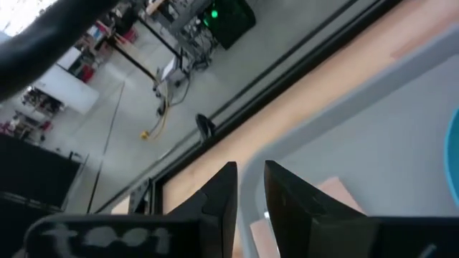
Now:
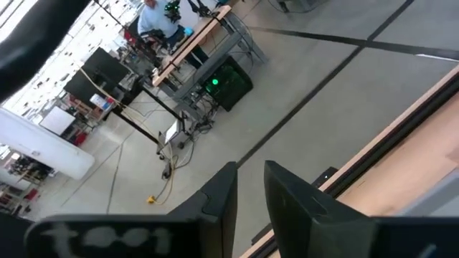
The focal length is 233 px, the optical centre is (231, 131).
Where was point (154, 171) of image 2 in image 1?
[150, 107]
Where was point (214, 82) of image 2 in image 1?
[213, 14]
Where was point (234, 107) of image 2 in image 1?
[234, 46]
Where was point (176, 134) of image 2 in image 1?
[172, 71]
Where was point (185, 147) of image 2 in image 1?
[180, 86]
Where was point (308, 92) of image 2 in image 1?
[311, 29]
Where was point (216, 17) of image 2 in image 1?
out of view
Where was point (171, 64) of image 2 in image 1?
out of view
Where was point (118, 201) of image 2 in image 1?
[116, 135]
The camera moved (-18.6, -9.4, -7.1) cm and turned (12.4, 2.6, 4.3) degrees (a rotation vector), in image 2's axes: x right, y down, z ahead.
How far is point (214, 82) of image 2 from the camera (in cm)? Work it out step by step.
Match in image 1: (213, 14)
Lens distortion: small
Corrected for the turn = (213, 14) rotated by (-12.4, -2.6, -4.3) degrees = (198, 73)
Disparity in x = 198 - 214 = -16 px
Pixels from centre = 198 - 231 = -33 px
Depth = (focal length · move right - pixels from centre · move ahead) / disparity = (233 · (-18.6) - (-33) · (-7.1)) / (-16) = (-4333.8 - 234.3) / (-16) = -4568.1 / (-16) = 285.5 cm
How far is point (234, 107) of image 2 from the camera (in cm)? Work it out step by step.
Match in image 1: (234, 46)
Lens distortion: small
Corrected for the turn = (234, 46) rotated by (-12.4, -2.6, -4.3) degrees = (219, 100)
Disparity in x = 219 - 234 = -15 px
Pixels from centre = 219 - 231 = -12 px
Depth = (focal length · move right - pixels from centre · move ahead) / disparity = (233 · (-18.6) - (-12) · (-7.1)) / (-15) = (-4333.8 - 85.2) / (-15) = -4419 / (-15) = 294.6 cm
